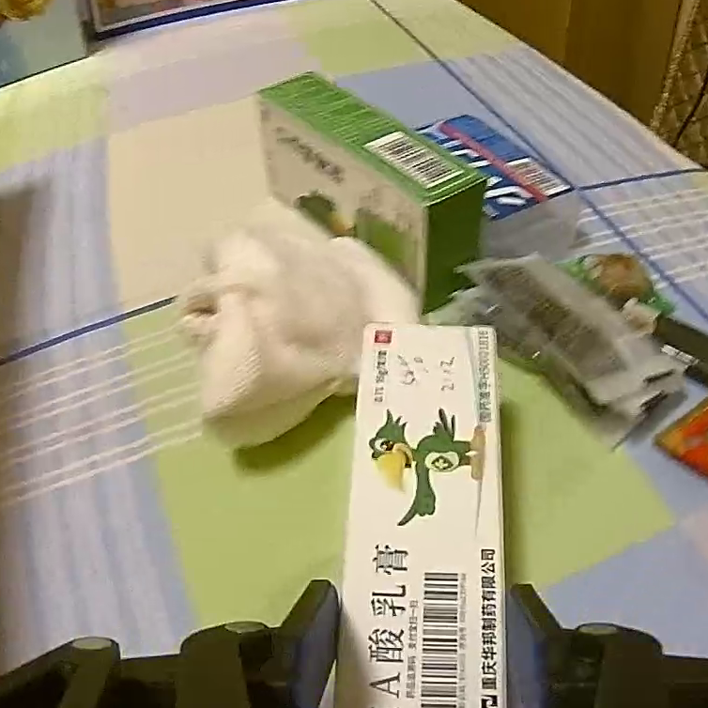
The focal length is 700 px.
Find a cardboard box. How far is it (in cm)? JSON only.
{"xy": [419, 702], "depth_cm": 13.9}
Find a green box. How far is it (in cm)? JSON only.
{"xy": [340, 160], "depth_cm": 25.7}
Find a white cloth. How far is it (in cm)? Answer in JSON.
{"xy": [278, 308], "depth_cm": 20.5}
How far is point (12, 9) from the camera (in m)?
0.387
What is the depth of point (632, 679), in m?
0.084
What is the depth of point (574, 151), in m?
0.357
